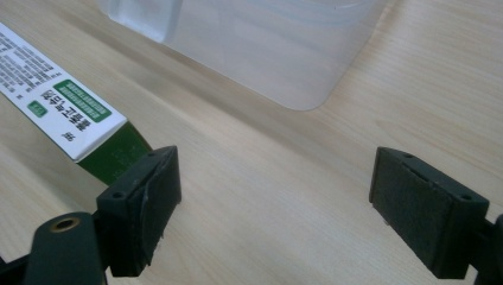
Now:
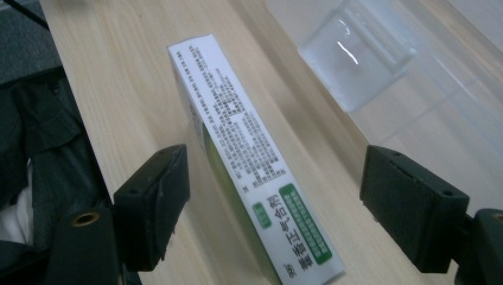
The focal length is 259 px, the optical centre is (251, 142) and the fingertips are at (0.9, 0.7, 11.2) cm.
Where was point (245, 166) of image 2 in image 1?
[17, 81]
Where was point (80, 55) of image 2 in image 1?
out of view
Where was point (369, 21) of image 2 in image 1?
out of view
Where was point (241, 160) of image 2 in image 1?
[13, 79]
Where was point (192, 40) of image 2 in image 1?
out of view
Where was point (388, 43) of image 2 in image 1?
out of view
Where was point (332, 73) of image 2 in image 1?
[144, 21]
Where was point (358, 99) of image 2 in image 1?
[165, 27]
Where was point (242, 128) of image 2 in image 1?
[13, 57]
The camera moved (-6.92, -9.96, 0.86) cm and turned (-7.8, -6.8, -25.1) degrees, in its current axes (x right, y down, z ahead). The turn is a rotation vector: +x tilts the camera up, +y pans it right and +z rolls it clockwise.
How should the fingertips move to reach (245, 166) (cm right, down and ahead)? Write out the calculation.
Same point in image 1: (17, 81)
Lens distortion: small
Corrected for the turn = (17, 81) rotated by (7.8, 6.8, 25.1) degrees = (107, -36)
Disparity in y = -36 - 166 = -202 px
Pixels from centre = -36 - 142 = -178 px
Depth = (focal length × move down - pixels from centre × move ahead) / disparity = (259 × (-9.96) - (-178) × 0.86) / (-202) = (-2579.64 - (-153.08)) / (-202) = -2426.56 / (-202) = 12.0 cm
Right of the camera = (x - centre x) × depth / focal length = (245 - 251) × 12.0 / 259 = -0.3 cm
Down from the camera = (y - centre y) × depth / focal length = (166 - 142) × 12.0 / 259 = 1.1 cm
Offset = (right, down, depth) - fingertips = (-0.3, 1.1, 12.0) - (0.9, 0.7, 11.2) = (-1.2, 0.4, 0.8) cm
Would the fingertips close on that exact spot? maybe
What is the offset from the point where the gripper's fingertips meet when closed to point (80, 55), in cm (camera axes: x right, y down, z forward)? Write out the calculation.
Same point in image 1: out of view, so can't triangulate
Depth by eye ≈ 24.3 cm
Right of the camera ≈ -16.2 cm
Down from the camera ≈ -8.3 cm
Offset = (right, down, depth) - fingertips = (-16.2, -8.3, 24.3) - (0.9, 0.7, 11.2) = (-17.1, -9.0, 13.1) cm
Would the fingertips close on that exact spot? no
